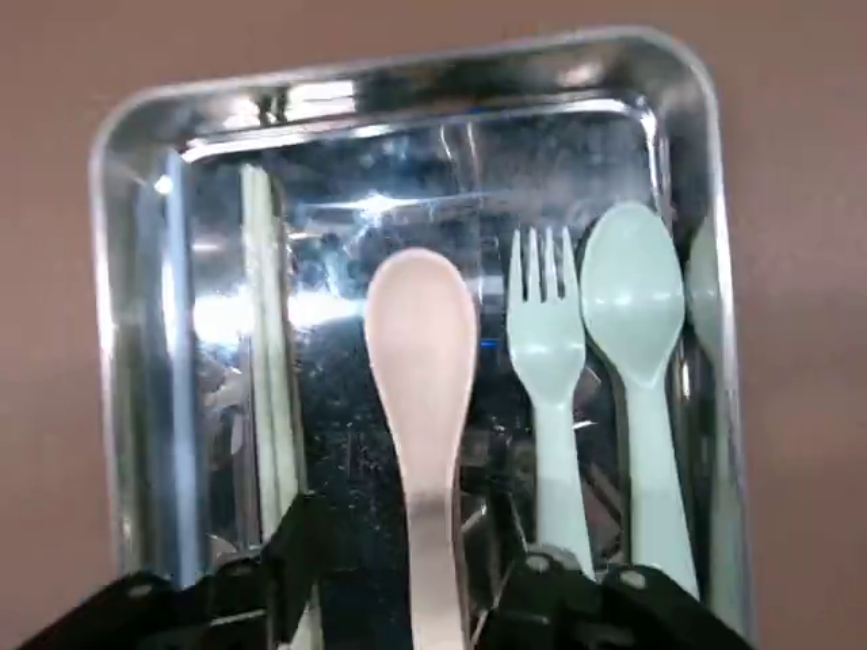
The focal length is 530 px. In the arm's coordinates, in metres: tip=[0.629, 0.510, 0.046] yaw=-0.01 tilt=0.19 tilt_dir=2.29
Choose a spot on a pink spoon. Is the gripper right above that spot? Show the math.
Pink spoon: at (421, 352)
Spot straight below the gripper: (412, 500)
Error right in the image ≈ 0.004 m
Error up in the image ≈ 0.047 m
Image right, in the arm's axes = (cos(yaw), sin(yaw)) = (cos(-0.01), sin(-0.01)) = (1.000, -0.010)
Image up, in the arm's axes = (-sin(yaw), cos(yaw)) = (0.010, 1.000)
Move = error right * image right + error up * image up = 0.004 * (1.000, -0.010) + 0.047 * (0.010, 1.000) = (0.004, 0.047) m
Target = tip + move = (0.629, 0.510) + (0.004, 0.047) = (0.633, 0.557) m
Length of the move = sqrt(0.004^2 + 0.047^2) = 0.047 m
Lined up (within 0.02 m)? 0.047 >= 0.02, so no
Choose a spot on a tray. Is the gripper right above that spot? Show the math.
Tray: at (405, 61)
Spot straight below the gripper: (412, 500)
Error right in the image ≈ 0.000 m
Error up in the image ≈ 0.139 m
Image right, in the arm's axes = (cos(yaw), sin(yaw)) = (cos(-0.01), sin(-0.01)) = (1.000, -0.010)
Image up, in the arm's axes = (-sin(yaw), cos(yaw)) = (0.010, 1.000)
Move = error right * image right + error up * image up = 0.000 * (1.000, -0.010) + 0.139 * (0.010, 1.000) = (0.001, 0.139) m
Target = tip + move = (0.629, 0.510) + (0.001, 0.139) = (0.630, 0.649) m
Length of the move = sqrt(0.001^2 + 0.139^2) = 0.139 m
Lined up (within 0.02 m)? 0.139 >= 0.02, so no
